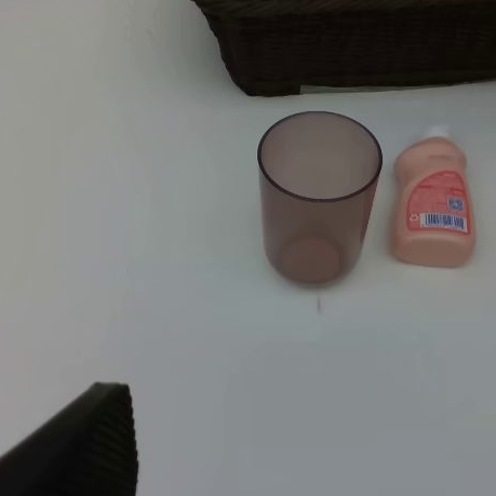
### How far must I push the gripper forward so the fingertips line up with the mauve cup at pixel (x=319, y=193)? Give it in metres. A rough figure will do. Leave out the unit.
0.25

